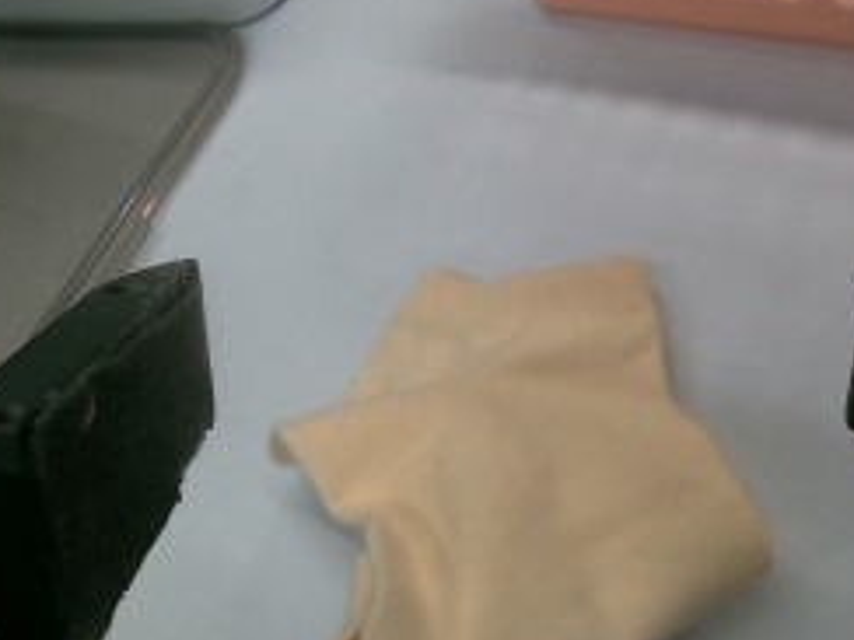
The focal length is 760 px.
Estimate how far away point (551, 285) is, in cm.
19.6
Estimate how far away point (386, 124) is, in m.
0.26
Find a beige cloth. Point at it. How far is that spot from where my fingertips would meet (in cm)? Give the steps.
Where the fingertips would meet: pixel (527, 299), depth: about 11.2 cm
Beige cloth: pixel (526, 480), depth: about 16.3 cm
Ahead = object depth - fingertip depth = 16.3 - 11.2 = 5.1 cm
Right of the fingertips: about 0.4 cm
Down from the fingertips: about 4.2 cm
Total distance = sqrt(ahead^2 + right^2 + down^2) = sqrt(5.1^2 + 0.4^2 + 4.2^2) = 6.6 cm
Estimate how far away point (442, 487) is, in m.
0.17
